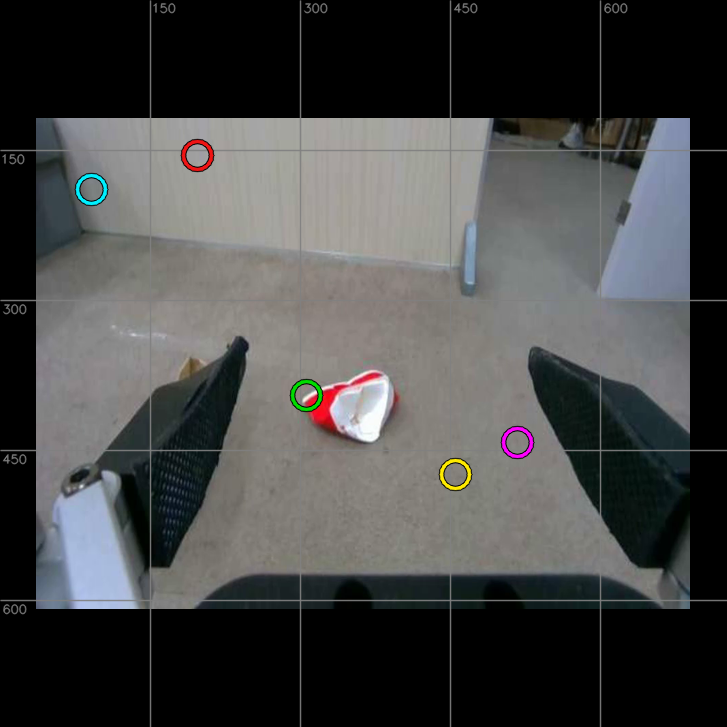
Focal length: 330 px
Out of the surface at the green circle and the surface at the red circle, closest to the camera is the surface at the green circle.
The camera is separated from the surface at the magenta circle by 56.8 cm.
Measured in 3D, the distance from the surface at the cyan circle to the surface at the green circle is 96.5 cm.
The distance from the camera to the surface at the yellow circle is 51.7 cm.
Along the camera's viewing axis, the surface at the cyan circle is 103.8 cm out.
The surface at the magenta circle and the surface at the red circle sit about 102.2 cm from each other.
